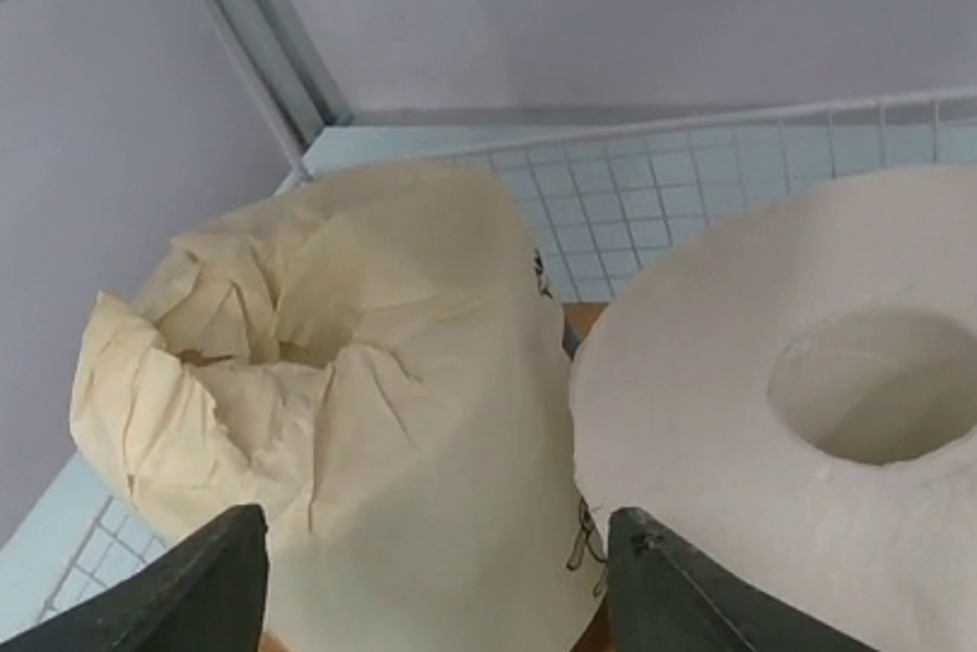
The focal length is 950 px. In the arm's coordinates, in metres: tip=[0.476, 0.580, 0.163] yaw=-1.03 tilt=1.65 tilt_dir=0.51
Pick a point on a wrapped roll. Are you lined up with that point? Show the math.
Wrapped roll: at (360, 421)
Spot straight below the gripper: (485, 603)
Error right in the picture ≈ -0.018 m
Error up in the picture ≈ 0.036 m
Picture right, in the arm's axes = (cos(yaw), sin(yaw)) = (cos(-1.03), sin(-1.03)) = (0.515, -0.857)
Picture up, in the arm's axes = (-sin(yaw), cos(yaw)) = (0.857, 0.515)
Move = error right * picture right + error up * picture up = -0.018 * (0.515, -0.857) + 0.036 * (0.857, 0.515) = (0.022, 0.034) m
Target = tip + move = (0.476, 0.580) + (0.022, 0.034) = (0.498, 0.614) m
Length of the move = sqrt(0.022^2 + 0.034^2) = 0.040 m
Lined up (within 0.02 m)? 0.040 >= 0.02, so no
